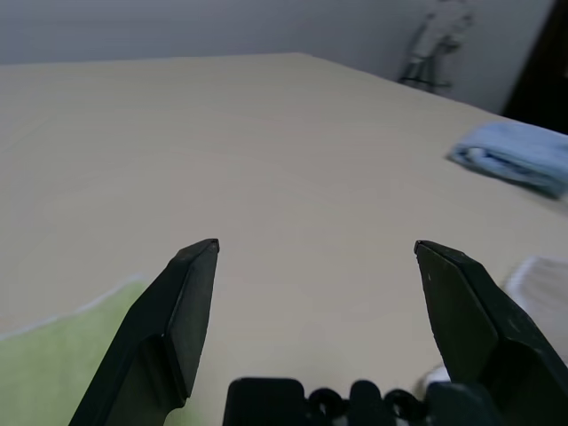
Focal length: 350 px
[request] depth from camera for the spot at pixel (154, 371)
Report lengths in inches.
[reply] Roughly 3.0 inches.
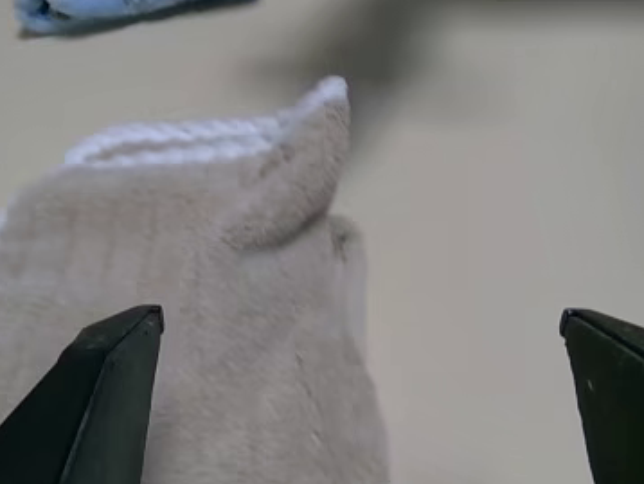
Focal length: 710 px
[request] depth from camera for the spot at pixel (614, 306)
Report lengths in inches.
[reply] Roughly 9.1 inches.
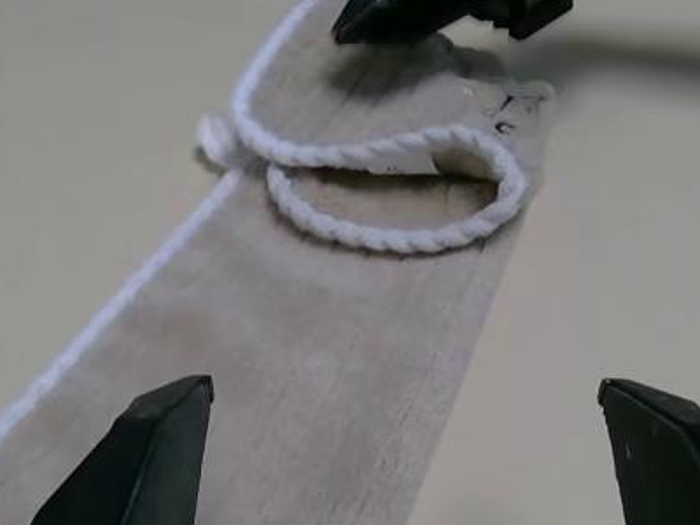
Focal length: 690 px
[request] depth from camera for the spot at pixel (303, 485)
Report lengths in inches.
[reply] Roughly 7.1 inches.
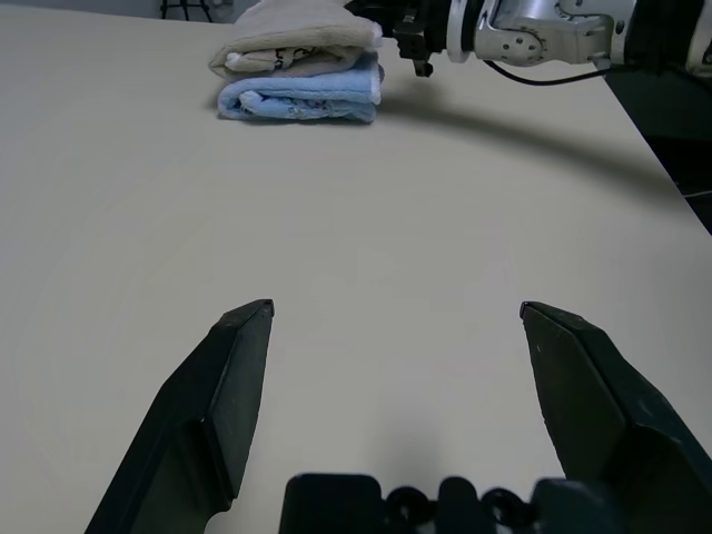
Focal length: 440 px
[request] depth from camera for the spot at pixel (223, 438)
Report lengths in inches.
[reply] Roughly 3.1 inches.
